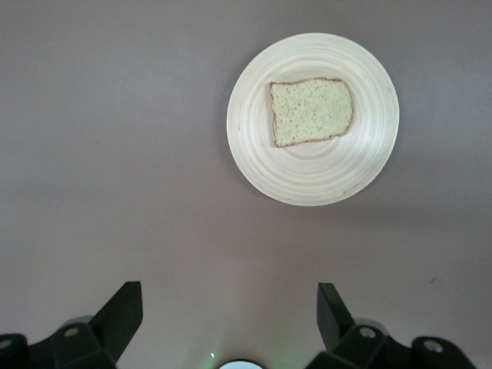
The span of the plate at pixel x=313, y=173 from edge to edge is 11.9 inches.
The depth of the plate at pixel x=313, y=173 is 22.5 inches.
